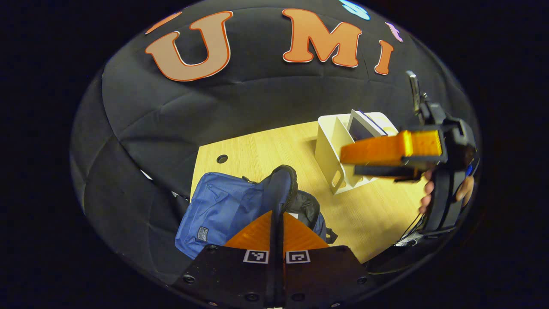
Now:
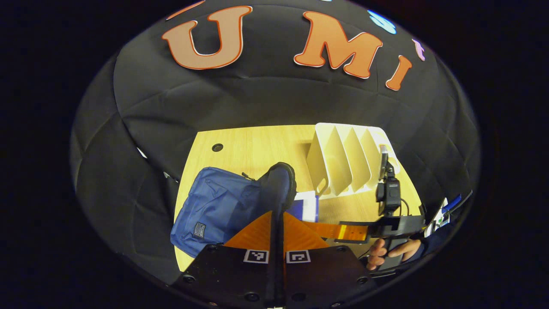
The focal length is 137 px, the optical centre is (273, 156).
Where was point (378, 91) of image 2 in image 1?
[369, 77]
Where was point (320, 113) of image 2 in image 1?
[319, 107]
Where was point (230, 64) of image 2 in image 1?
[220, 71]
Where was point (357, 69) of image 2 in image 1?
[345, 59]
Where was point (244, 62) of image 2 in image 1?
[234, 67]
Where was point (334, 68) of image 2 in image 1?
[323, 60]
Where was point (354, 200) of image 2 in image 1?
[371, 189]
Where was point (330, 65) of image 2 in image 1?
[319, 58]
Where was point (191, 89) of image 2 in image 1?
[184, 102]
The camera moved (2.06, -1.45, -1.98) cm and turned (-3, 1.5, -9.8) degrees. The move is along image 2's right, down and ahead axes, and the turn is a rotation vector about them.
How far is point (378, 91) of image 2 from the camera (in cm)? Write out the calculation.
In image 1: (369, 77)
Lens distortion: too large to triangulate
Depth by eye ~ 49.9 cm
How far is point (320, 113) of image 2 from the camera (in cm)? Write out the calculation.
In image 1: (319, 107)
Lens distortion: too large to triangulate
Depth by eye ~ 67.0 cm
